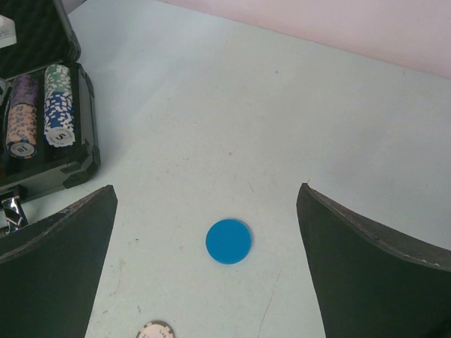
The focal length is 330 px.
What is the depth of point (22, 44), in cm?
52.1
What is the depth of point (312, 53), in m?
0.507
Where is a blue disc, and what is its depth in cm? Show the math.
Location: (228, 239)
Edges: (205, 241), (251, 241)
Apparent size = 251 − 205 = 46 px
True size ≈ 5.0 cm
Depth = focal length × true size ÷ apparent size = 330 × 5.0 ÷ 46 = 35.9 cm
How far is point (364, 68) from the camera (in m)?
0.470
